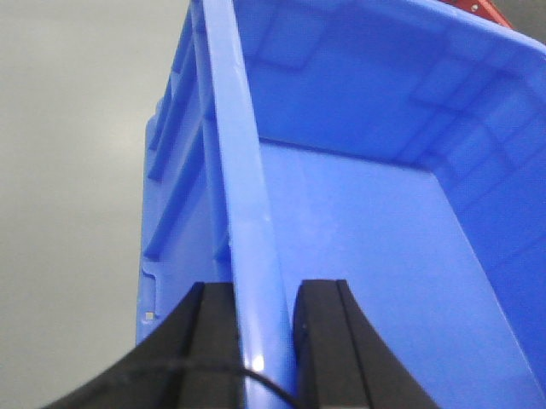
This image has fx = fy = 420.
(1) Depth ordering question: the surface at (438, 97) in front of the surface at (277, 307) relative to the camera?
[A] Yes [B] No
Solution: B
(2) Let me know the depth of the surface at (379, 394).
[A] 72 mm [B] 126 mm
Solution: A
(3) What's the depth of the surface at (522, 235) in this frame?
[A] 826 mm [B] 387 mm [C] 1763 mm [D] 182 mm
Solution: B
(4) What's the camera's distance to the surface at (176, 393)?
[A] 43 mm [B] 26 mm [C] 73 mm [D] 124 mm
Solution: C
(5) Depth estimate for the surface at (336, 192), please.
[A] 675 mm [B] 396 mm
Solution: B
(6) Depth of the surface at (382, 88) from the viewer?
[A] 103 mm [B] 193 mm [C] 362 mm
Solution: C
